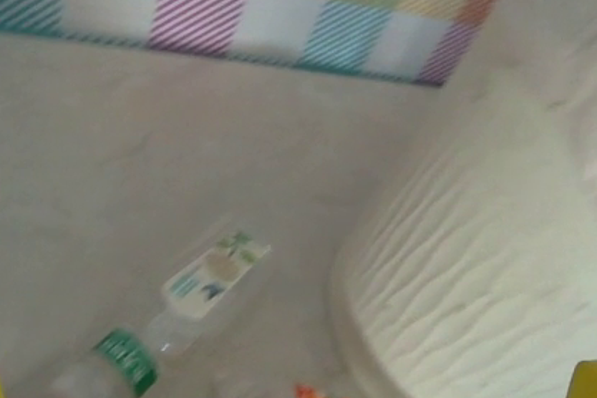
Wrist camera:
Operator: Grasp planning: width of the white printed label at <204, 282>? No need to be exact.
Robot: 3 cm
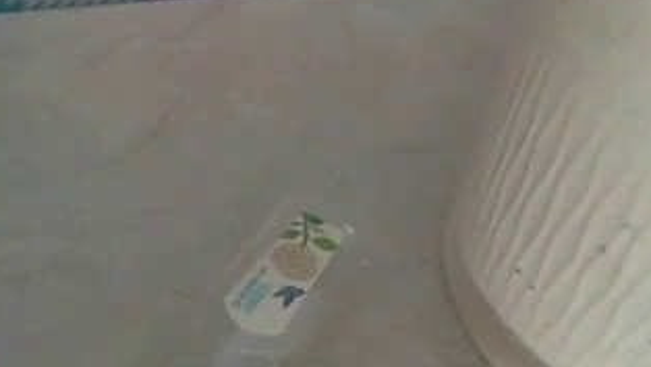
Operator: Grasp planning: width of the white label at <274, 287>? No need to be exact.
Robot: 3 cm
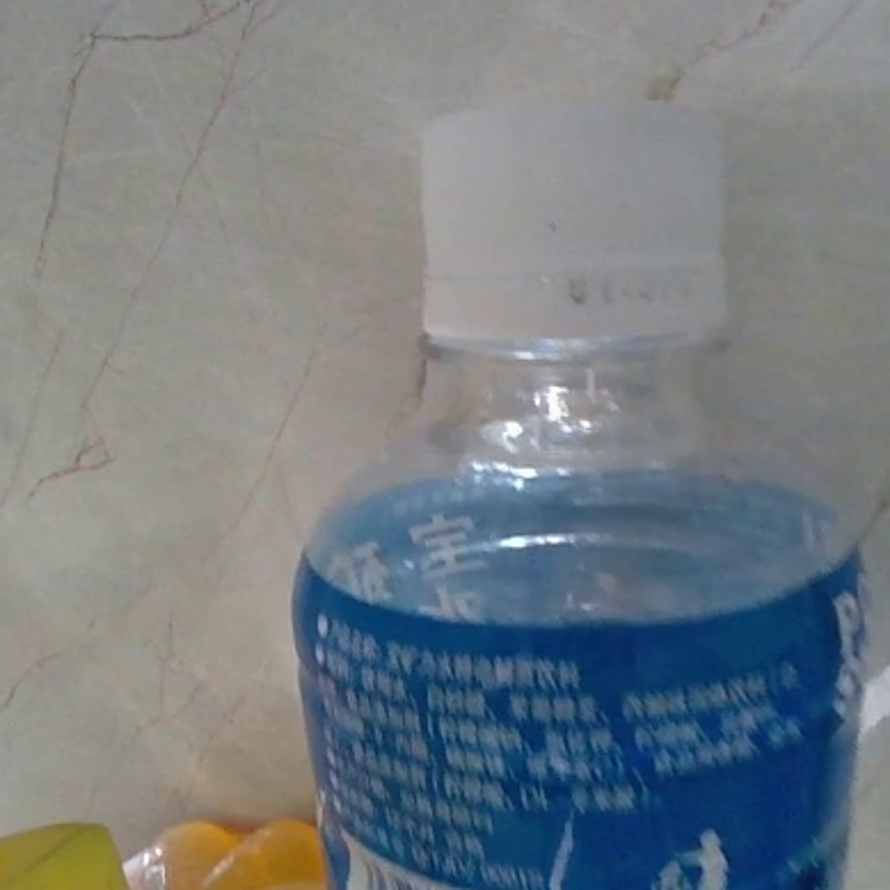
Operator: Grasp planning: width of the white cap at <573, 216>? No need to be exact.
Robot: 4 cm
